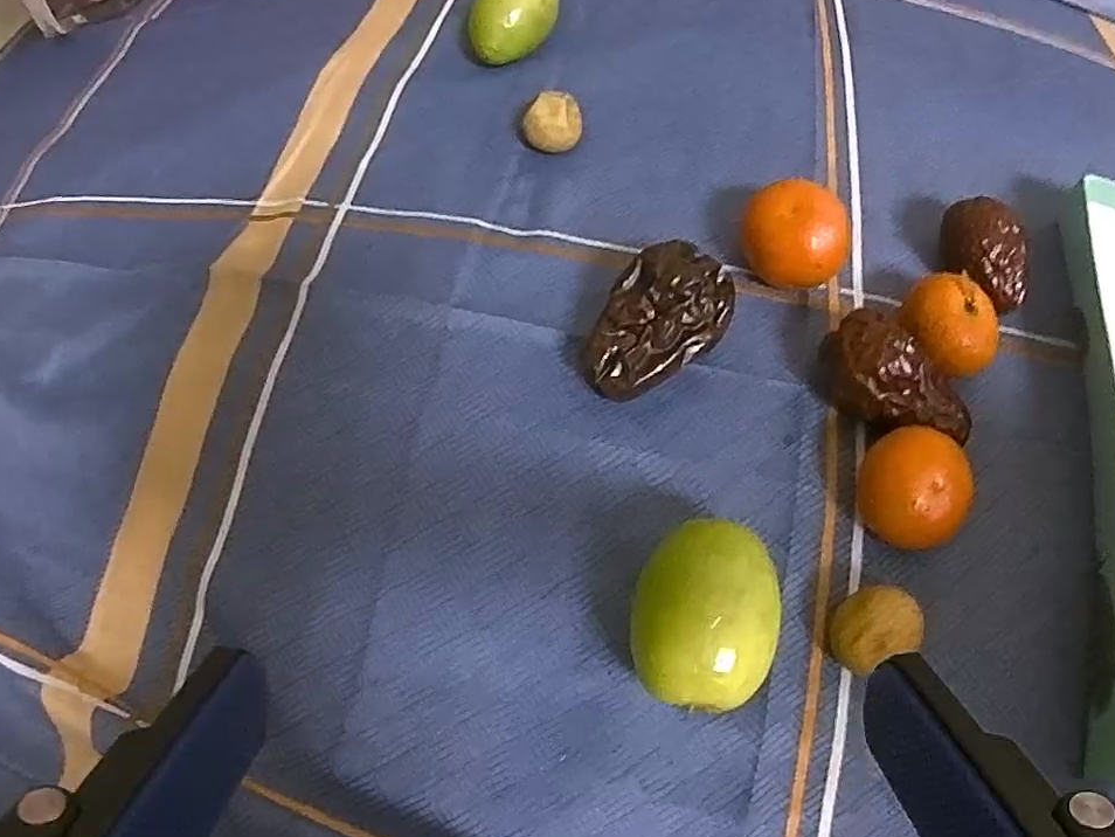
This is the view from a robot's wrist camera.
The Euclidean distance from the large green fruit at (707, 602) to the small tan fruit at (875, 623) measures 5.0 cm.
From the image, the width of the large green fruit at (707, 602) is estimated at 3.6 cm.
